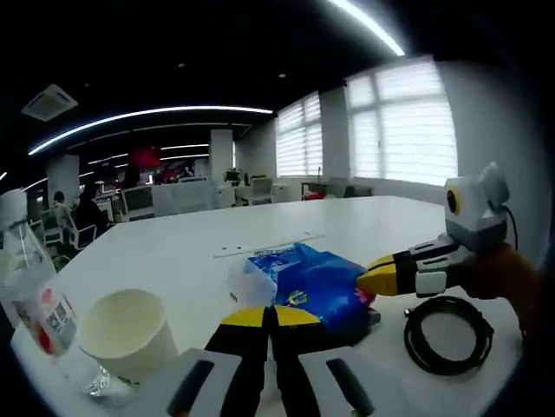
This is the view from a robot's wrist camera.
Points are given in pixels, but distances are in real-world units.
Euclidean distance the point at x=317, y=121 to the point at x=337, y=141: 0.76 m.
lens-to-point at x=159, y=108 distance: 2.81 m.
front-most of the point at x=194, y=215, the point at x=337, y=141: The point at x=194, y=215.
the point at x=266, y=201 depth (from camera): 3.37 m.
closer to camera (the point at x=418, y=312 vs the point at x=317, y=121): The point at x=418, y=312.
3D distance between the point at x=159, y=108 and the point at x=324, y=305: 4.39 m.
